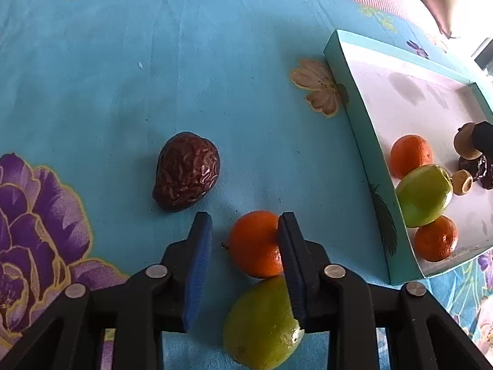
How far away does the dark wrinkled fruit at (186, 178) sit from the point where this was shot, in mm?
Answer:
137
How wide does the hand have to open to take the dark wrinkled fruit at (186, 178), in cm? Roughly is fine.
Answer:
3
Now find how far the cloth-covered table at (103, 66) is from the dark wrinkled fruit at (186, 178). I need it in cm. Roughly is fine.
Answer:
13
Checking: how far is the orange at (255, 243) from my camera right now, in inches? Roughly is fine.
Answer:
5
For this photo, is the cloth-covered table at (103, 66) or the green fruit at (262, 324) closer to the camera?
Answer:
green fruit
